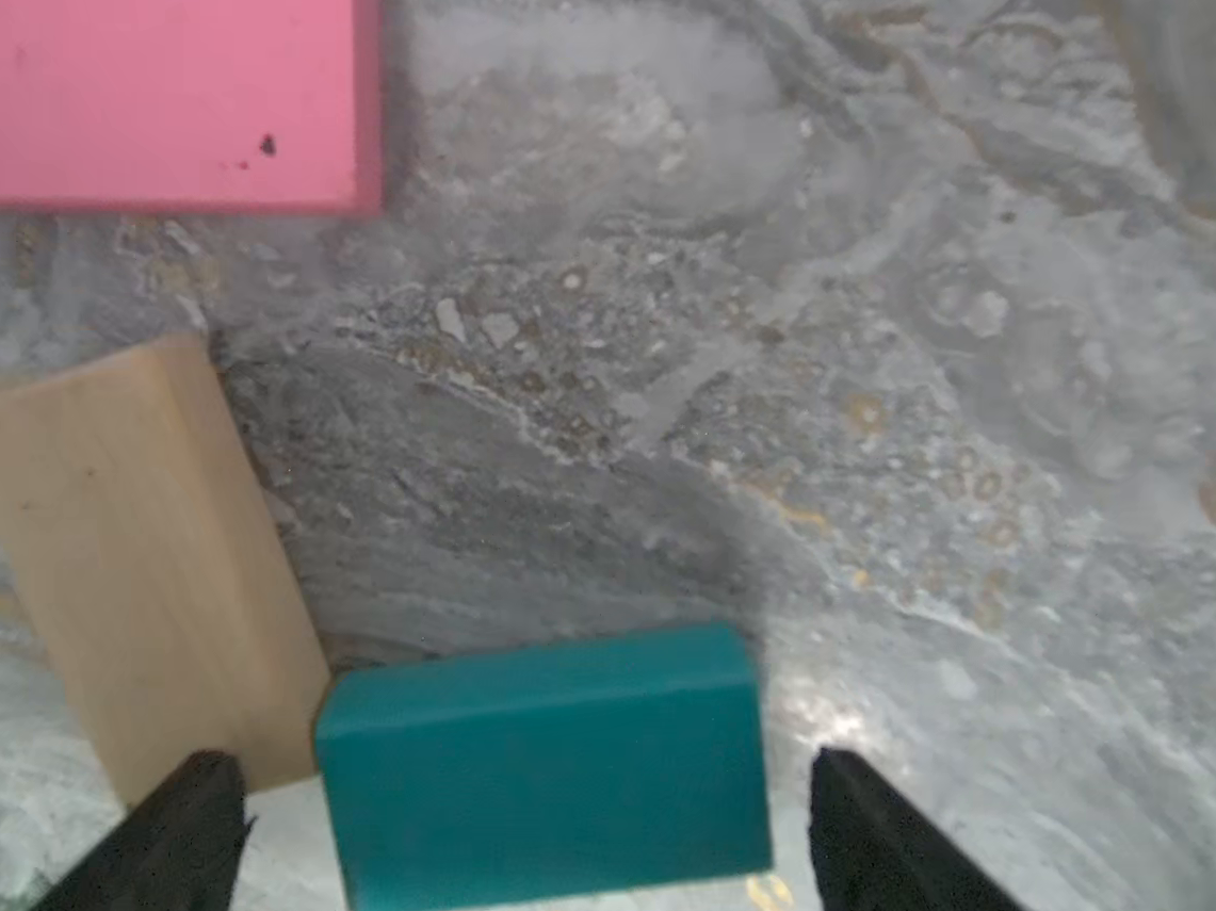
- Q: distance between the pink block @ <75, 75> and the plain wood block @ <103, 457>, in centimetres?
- 4.4 cm
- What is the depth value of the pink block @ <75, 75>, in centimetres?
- 8.7 cm
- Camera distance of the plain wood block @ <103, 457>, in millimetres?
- 92 mm
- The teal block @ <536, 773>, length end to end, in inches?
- 2.4 in
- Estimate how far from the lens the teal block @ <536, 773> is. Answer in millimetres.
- 98 mm
